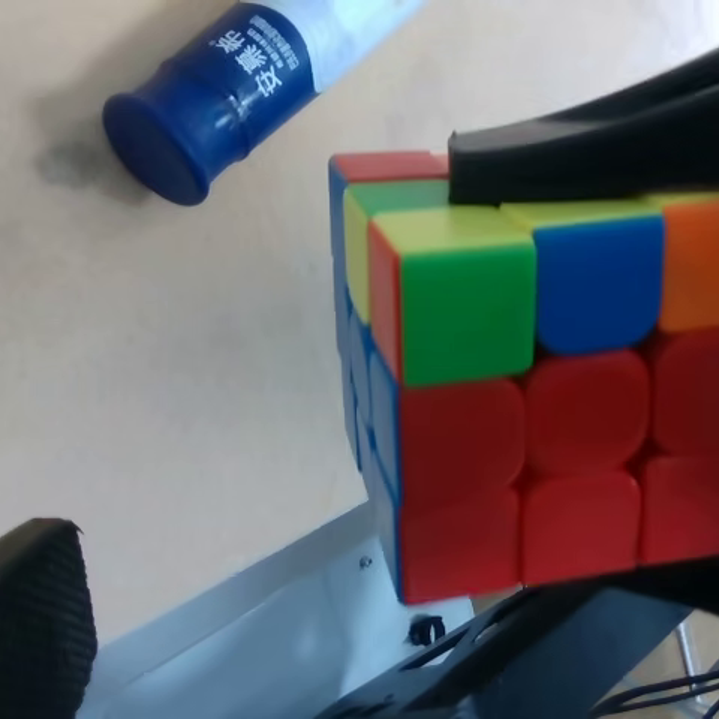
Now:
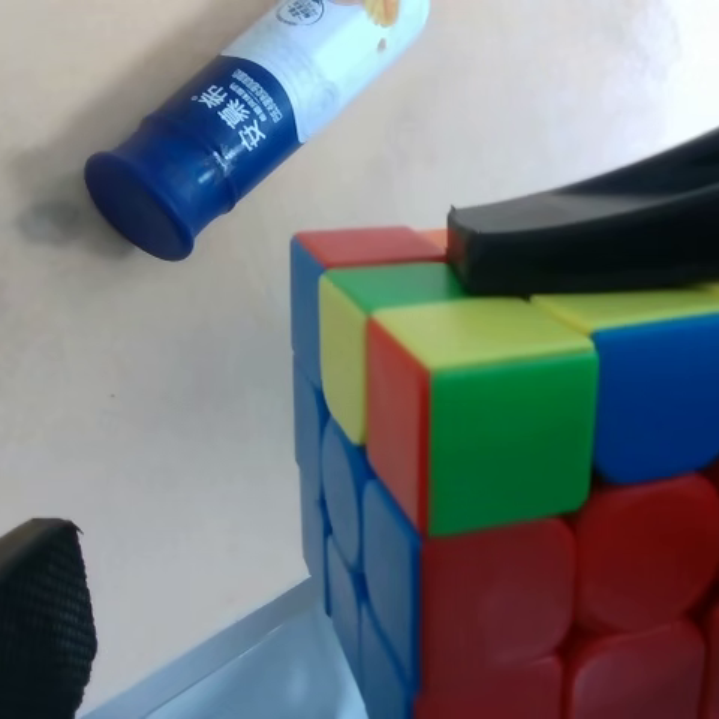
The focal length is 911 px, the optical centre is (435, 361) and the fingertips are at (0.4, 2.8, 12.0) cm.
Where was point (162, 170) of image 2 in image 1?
[179, 112]
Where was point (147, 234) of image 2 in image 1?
[163, 177]
